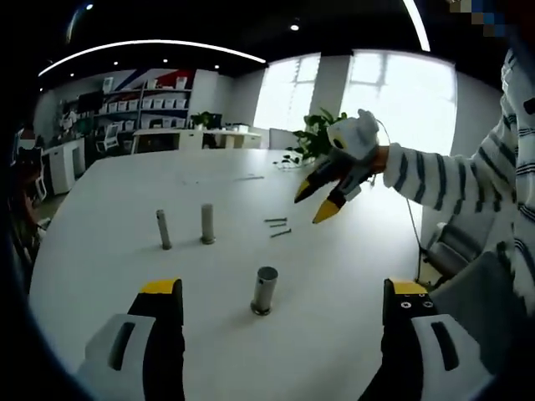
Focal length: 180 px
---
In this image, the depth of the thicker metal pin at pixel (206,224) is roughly 0.8 ft.
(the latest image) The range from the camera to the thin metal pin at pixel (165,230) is 0.7 ft.
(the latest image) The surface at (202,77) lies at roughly 12.5 ft from the camera.
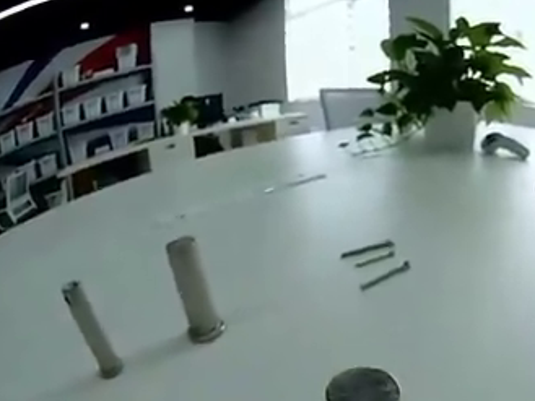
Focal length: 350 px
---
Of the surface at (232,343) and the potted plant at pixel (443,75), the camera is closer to the surface at (232,343).
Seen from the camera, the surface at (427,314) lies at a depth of 0.6 ft.
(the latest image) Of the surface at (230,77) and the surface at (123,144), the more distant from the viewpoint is the surface at (230,77).
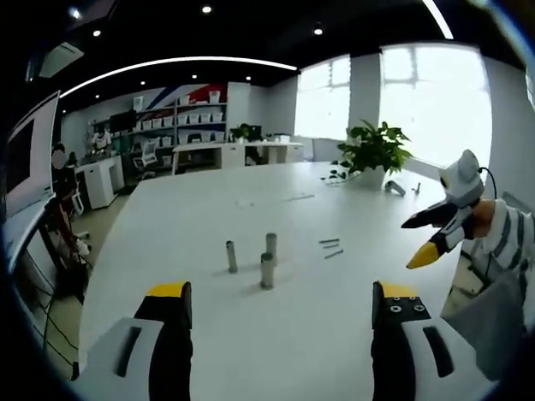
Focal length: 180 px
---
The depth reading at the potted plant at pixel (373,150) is 2.5 ft.
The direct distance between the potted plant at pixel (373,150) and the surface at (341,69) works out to 9.9 ft.
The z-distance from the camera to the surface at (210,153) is 15.6 ft.
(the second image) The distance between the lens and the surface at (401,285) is 0.8 ft.
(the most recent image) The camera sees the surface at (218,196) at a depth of 2.2 ft.
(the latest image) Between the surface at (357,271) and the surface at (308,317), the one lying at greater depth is the surface at (357,271).
